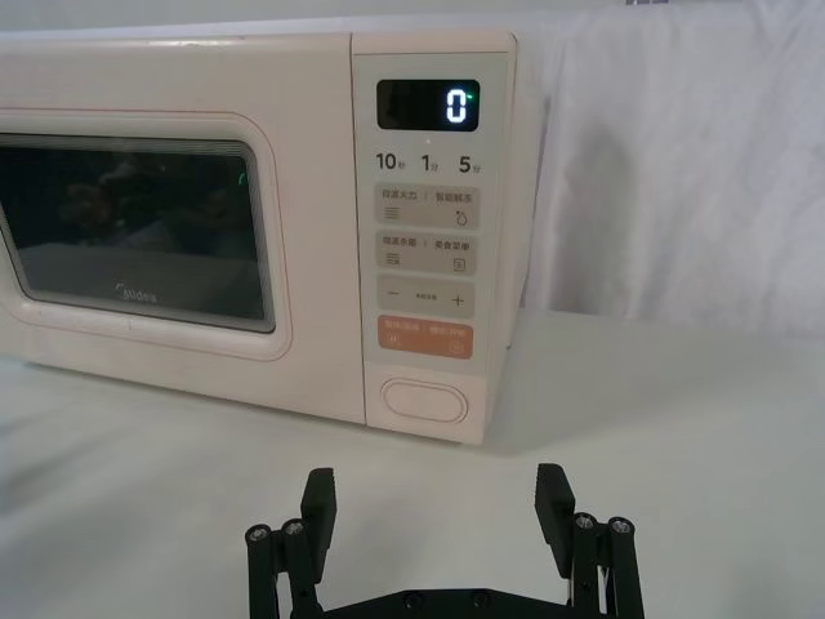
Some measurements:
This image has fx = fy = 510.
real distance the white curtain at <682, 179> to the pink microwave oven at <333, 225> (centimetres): 43
